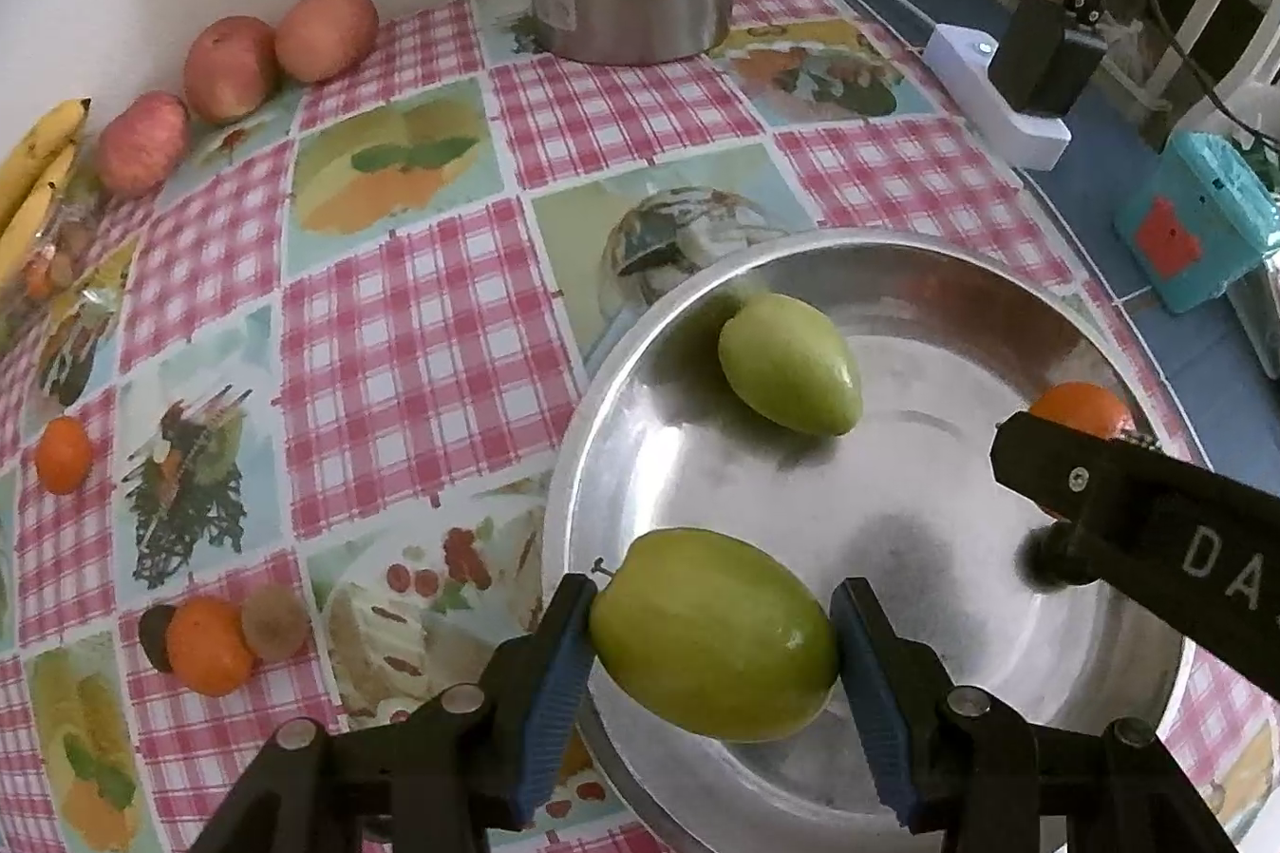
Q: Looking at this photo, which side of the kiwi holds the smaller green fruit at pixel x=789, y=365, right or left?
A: right
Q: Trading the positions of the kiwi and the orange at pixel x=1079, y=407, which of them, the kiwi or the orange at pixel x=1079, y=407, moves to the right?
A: the kiwi
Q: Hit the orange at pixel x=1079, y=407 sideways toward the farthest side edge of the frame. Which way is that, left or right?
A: left
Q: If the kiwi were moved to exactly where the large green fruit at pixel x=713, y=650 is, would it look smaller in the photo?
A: no
